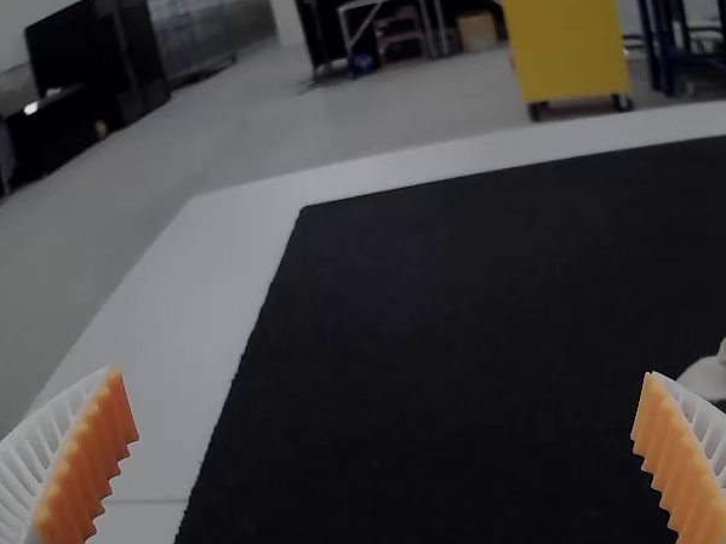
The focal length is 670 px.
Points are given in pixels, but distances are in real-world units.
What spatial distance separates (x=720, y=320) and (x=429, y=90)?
510.3 cm

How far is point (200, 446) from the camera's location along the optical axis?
1.561 ft

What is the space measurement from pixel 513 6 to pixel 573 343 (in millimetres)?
3464

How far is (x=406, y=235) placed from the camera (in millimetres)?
743

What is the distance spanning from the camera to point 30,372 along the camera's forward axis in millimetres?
2502

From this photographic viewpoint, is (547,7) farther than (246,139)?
No

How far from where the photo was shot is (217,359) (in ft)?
1.946

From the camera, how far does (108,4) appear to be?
21.900 ft

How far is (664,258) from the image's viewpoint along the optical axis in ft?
1.829

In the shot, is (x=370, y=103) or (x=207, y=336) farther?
(x=370, y=103)

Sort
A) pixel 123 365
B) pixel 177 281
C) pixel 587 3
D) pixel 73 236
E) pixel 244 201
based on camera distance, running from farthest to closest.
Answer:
pixel 73 236
pixel 587 3
pixel 244 201
pixel 177 281
pixel 123 365

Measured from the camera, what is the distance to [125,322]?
717mm

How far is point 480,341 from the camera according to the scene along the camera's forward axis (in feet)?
1.702

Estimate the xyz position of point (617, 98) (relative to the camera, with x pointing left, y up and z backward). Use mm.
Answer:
(-1547, 1066, -3715)

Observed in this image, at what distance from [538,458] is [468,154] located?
66.8 cm

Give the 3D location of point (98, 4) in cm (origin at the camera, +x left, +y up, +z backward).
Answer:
(303.7, 304.2, -643.6)

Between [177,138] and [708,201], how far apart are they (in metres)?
5.989

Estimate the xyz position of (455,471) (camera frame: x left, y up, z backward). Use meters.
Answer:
(-0.055, -0.122, -0.390)

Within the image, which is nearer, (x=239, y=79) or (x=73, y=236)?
(x=73, y=236)

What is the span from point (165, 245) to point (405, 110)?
4.055 metres

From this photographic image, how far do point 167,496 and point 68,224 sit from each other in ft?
14.940

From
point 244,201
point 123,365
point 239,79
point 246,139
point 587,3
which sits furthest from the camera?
point 239,79

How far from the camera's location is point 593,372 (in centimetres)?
44.2
